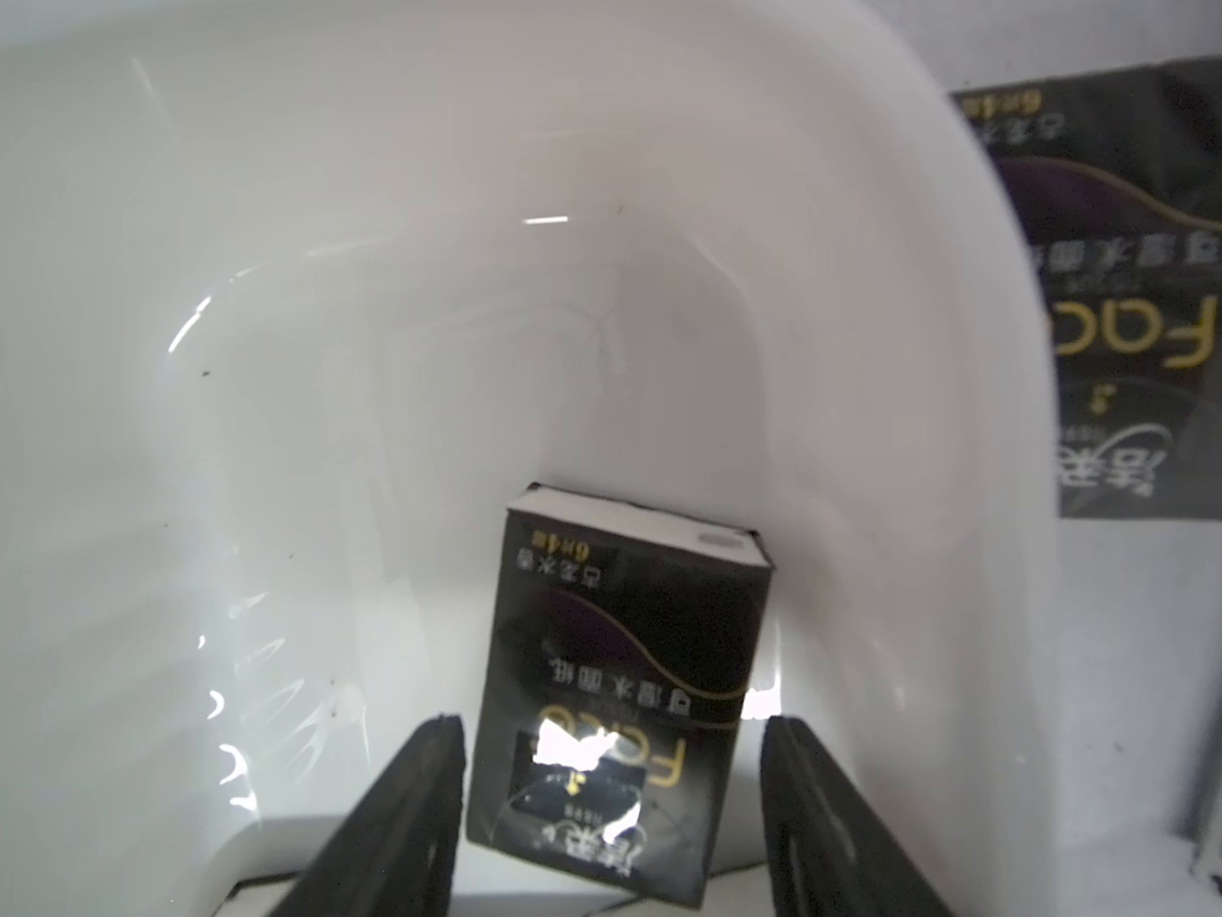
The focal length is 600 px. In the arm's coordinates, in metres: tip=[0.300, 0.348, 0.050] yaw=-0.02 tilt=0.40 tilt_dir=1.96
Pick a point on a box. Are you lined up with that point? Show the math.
Box: pixel (632, 590)
Spot straight below the gripper: (628, 717)
Offset right in the picture ~ 0.001 m
Offset up in the picture ~ 0.021 m
Picture right, in the arm's axes = (cos(yaw), sin(yaw)) = (cos(-0.02), sin(-0.02)) = (1.000, -0.020)
Picture up, in the arm's axes = (-sin(yaw), cos(yaw)) = (0.020, 1.000)
Move = offset right * picture right + offset up * picture up = 0.001 * (1.000, -0.020) + 0.021 * (0.020, 1.000) = (0.001, 0.021) m
Goal = tip + move = (0.300, 0.348) + (0.001, 0.021) = (0.301, 0.369) m
Length of the move = sqrt(0.001**2 + 0.021**2) = 0.021 m
Lined up (within 0.02 m)? 0.021 >= 0.02, so no
